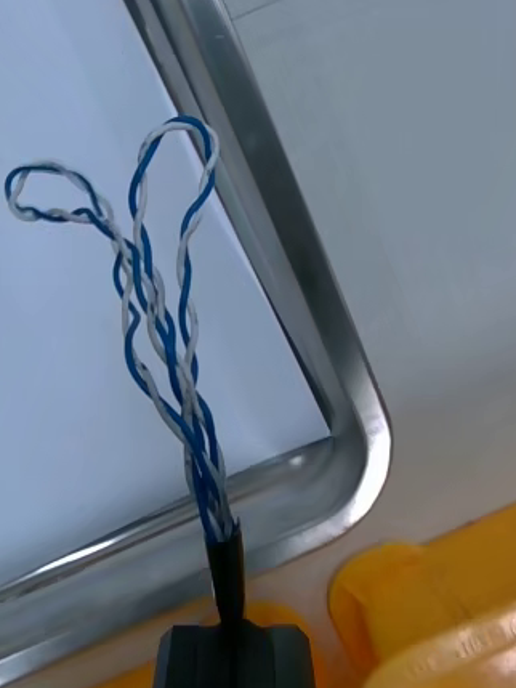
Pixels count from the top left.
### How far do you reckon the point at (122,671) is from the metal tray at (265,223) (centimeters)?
19.7 centimeters

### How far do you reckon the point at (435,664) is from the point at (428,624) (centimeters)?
1.3 centimeters

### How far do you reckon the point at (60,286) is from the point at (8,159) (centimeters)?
4.6 centimeters

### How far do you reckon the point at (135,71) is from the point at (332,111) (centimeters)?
6.9 centimeters

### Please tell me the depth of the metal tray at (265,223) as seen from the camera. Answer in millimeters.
208 millimeters

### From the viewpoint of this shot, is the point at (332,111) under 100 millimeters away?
no

